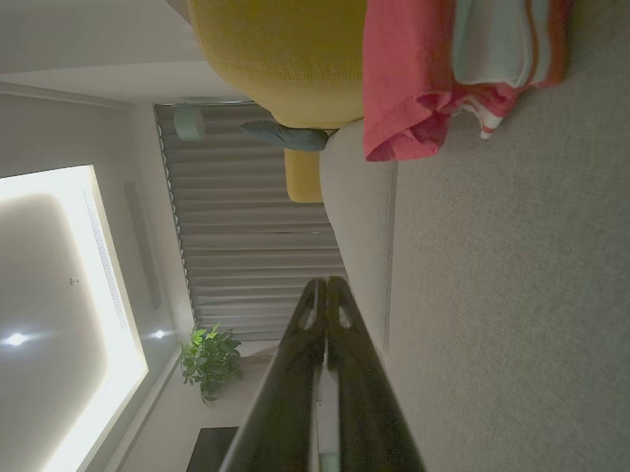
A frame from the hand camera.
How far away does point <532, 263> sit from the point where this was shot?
16 cm.
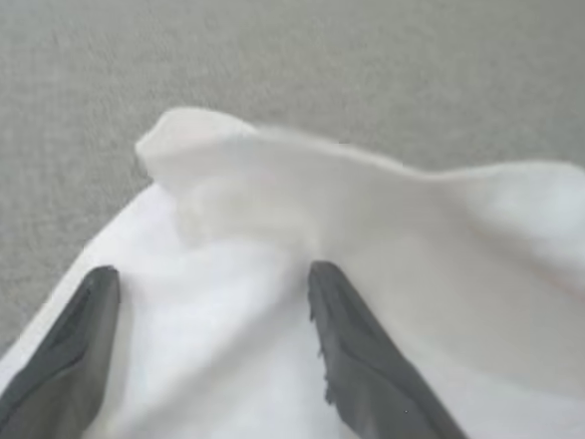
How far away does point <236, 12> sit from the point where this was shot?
18 cm.
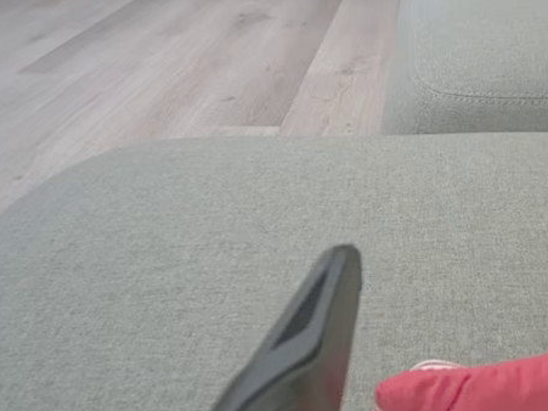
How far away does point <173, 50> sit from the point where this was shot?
183 cm.
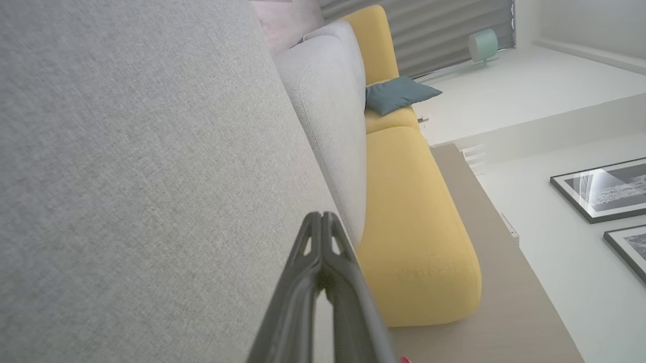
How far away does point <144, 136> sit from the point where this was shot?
16 cm.
